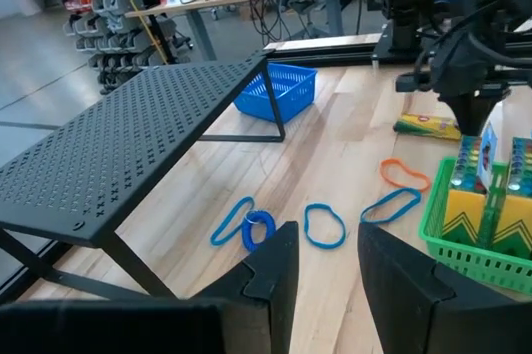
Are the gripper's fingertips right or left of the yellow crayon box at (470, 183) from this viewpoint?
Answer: left
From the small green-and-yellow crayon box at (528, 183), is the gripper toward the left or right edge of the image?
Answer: left
